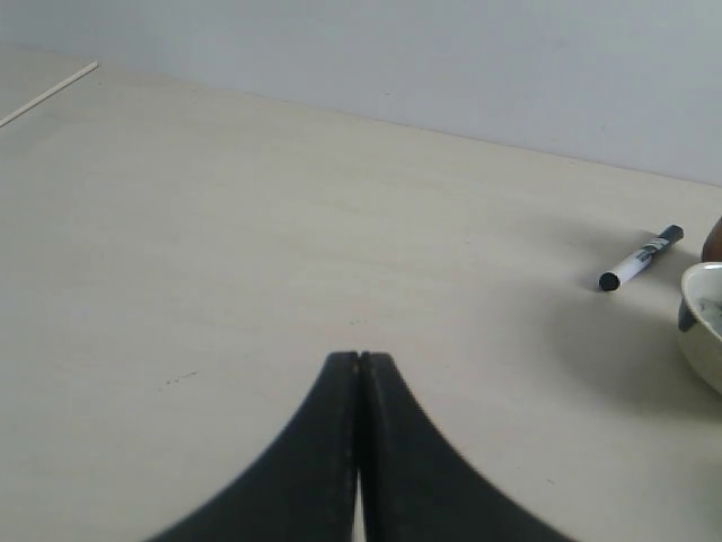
Distance of the surface at column 425, row 482 relative to the pen seen at column 641, row 258 in inches?
18 inches
Quick one: depth of the surface at column 108, row 407 in inches?
12 inches
Using depth, how far is the surface at column 502, row 436 from the surface at column 326, row 407 in inches?
10 inches
Depth reading at the pen seen at column 641, row 258 in inches?
19 inches
